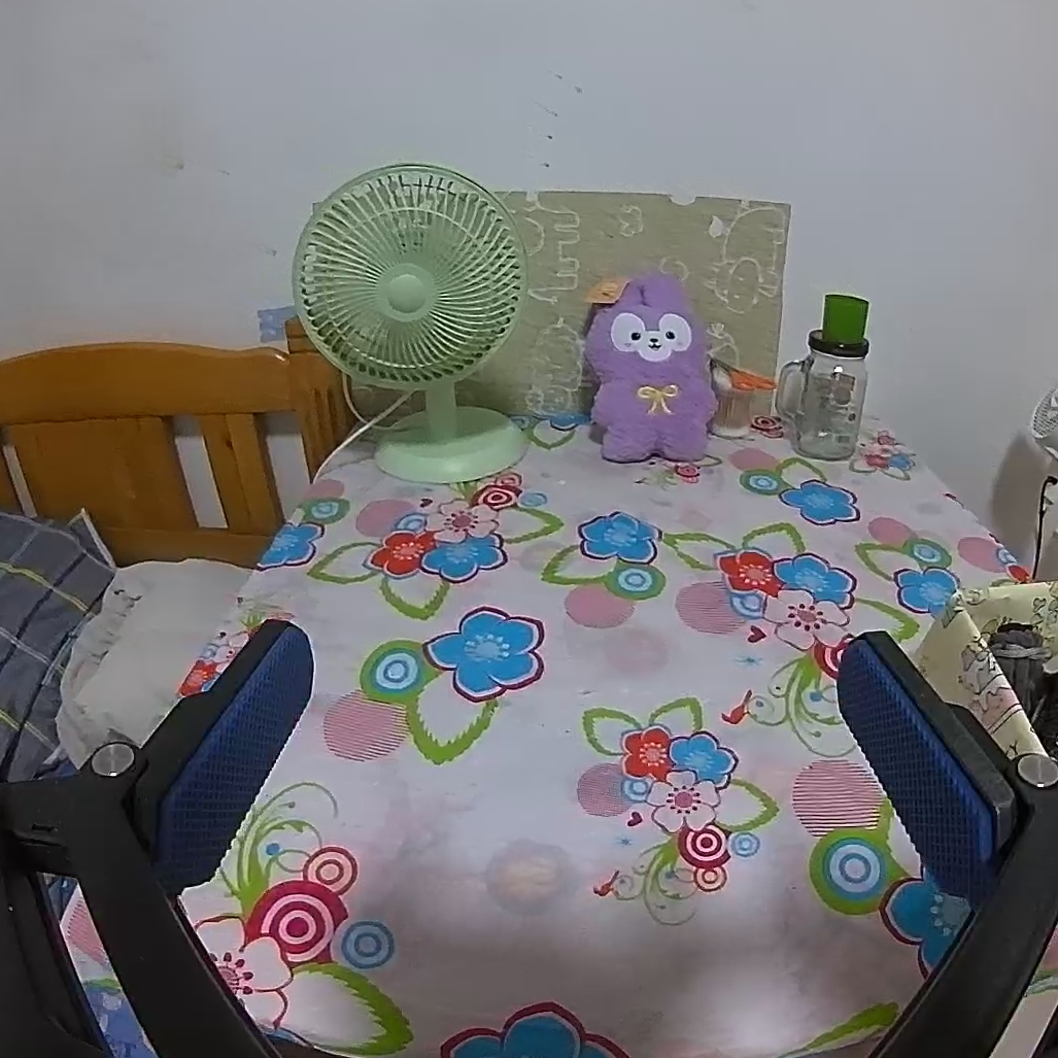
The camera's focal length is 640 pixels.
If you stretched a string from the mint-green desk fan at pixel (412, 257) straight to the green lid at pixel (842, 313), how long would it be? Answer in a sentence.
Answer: The 3D distance between the mint-green desk fan at pixel (412, 257) and the green lid at pixel (842, 313) comes to 45.4 centimeters.
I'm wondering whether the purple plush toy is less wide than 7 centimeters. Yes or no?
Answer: no
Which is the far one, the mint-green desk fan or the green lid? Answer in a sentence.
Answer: Between the mint-green desk fan and the green lid, the object deeper in the scene is the green lid.
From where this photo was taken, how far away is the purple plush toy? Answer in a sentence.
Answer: Relative to the camera, the purple plush toy sits at a depth of 69.4 centimeters.
